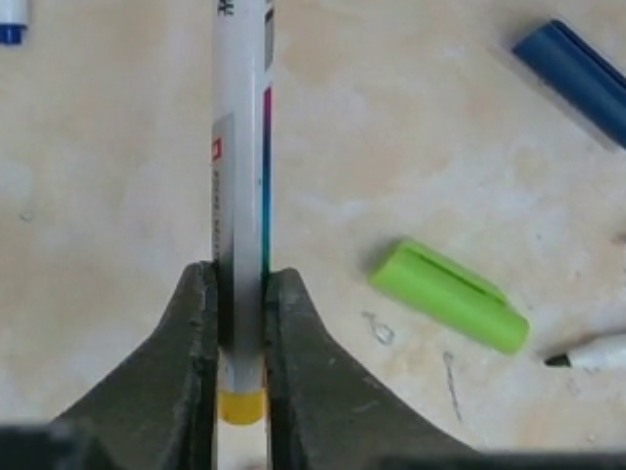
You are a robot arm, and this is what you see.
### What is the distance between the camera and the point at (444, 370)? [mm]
About 221mm

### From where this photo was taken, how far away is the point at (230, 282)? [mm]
About 138mm

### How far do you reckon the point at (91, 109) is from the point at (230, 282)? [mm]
About 91mm

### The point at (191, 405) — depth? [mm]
About 86mm

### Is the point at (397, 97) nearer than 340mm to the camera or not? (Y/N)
Y

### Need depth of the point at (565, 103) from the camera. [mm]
About 214mm

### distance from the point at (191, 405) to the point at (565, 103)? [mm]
About 159mm

